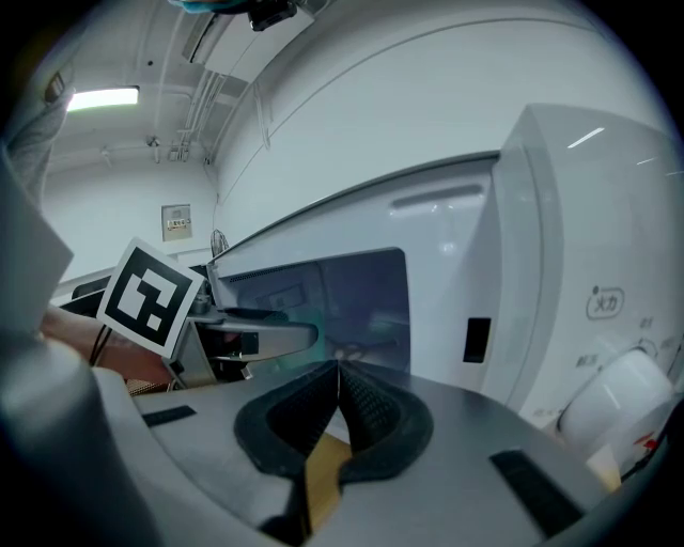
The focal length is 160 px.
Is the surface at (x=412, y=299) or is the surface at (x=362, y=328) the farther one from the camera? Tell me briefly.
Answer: The surface at (x=362, y=328) is farther.
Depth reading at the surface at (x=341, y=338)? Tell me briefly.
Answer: About 32.4 centimetres from the camera.
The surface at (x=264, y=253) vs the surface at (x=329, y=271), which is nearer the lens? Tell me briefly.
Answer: That's the surface at (x=264, y=253).
